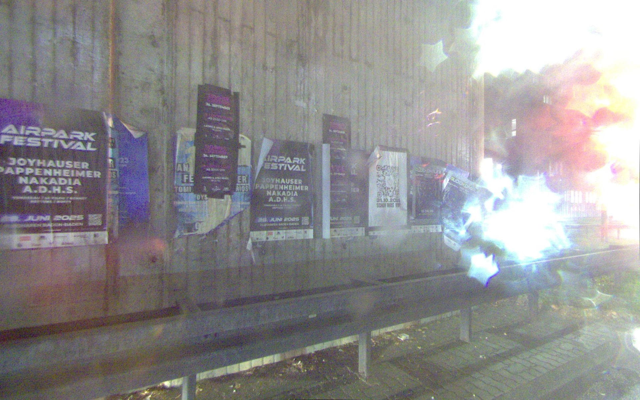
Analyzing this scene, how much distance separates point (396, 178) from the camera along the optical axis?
11.8 feet

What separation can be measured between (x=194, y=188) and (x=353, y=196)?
1.49m

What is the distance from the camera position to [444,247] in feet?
13.1

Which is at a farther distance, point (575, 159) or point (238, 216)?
point (575, 159)

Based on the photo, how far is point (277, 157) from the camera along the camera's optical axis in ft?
9.33

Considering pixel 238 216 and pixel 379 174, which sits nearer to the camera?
pixel 238 216

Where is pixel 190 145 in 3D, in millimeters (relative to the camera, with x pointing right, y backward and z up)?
(-986, -2458, 406)

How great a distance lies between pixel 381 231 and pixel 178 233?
6.54ft

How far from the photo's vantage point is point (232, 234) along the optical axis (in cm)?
261

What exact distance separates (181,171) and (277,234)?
909 millimetres

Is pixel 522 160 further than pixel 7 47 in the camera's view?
Yes

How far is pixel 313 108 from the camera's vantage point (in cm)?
303

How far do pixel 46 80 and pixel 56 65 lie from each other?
11 centimetres

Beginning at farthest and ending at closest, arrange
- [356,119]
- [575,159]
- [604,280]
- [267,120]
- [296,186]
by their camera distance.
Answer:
[575,159], [604,280], [356,119], [296,186], [267,120]

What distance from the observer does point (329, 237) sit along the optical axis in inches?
123

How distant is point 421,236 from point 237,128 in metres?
2.39

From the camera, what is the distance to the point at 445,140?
159 inches

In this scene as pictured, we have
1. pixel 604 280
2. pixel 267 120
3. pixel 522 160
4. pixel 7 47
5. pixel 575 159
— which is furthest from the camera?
pixel 575 159

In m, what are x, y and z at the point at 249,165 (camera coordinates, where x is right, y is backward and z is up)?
(-0.60, -2.69, 0.29)

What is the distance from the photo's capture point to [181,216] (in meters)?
2.42

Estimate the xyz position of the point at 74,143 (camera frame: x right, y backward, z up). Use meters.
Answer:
(-1.58, -2.09, 0.36)

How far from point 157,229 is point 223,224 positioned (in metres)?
0.47

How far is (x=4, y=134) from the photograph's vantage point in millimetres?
1902
